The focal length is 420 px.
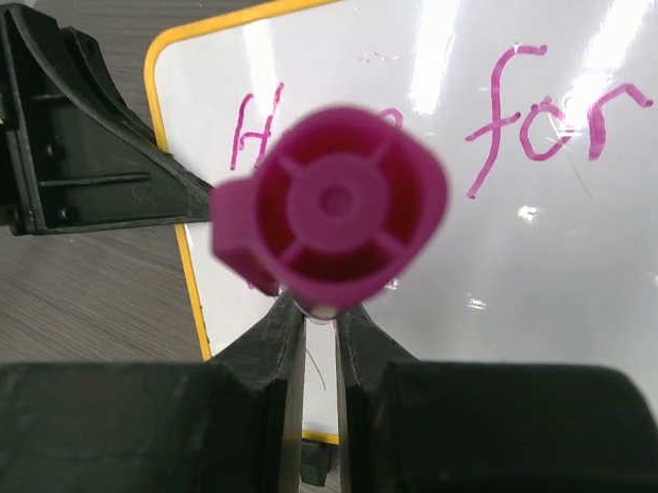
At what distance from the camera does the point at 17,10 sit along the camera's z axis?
6.92 inches

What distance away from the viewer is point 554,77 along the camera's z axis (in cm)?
14.1

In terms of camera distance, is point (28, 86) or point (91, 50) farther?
point (91, 50)

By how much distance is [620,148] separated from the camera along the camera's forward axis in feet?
0.459

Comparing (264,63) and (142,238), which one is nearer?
(264,63)

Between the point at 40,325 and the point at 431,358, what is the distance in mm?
337

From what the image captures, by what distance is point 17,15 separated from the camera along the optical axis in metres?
0.176

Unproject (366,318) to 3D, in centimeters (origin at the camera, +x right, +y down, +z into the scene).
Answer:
(1.0, 1.9, 11.0)

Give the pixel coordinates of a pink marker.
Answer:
(332, 209)

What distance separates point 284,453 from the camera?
65mm

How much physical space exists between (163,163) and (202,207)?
28 millimetres

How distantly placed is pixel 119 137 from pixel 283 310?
0.134 metres

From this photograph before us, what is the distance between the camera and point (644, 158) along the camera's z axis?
138 mm

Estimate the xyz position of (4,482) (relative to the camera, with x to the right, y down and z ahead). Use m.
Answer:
(-0.023, 0.017, 0.029)

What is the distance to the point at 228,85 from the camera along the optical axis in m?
0.182

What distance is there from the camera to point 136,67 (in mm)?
412

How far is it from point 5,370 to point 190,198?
0.567 ft

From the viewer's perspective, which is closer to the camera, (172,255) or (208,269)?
(208,269)
